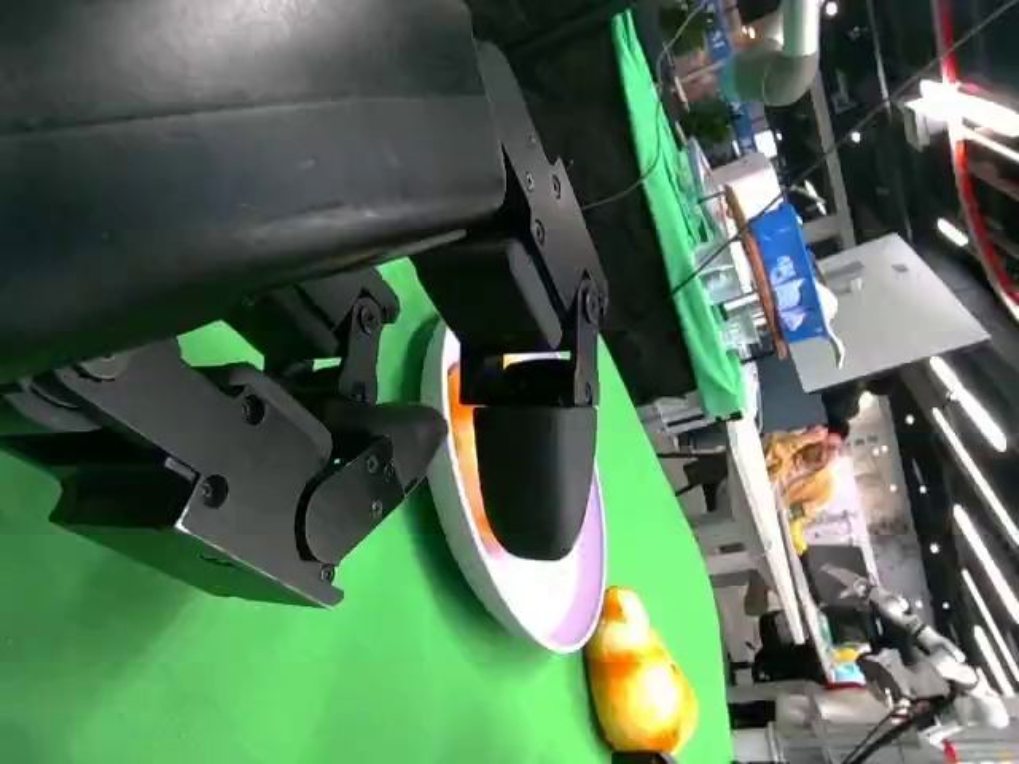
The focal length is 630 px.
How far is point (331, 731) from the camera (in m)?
0.187
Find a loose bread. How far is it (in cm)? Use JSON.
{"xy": [637, 686], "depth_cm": 36.7}
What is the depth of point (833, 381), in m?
1.333
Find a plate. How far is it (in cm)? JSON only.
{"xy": [542, 597], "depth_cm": 33.8}
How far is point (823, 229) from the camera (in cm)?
556.4
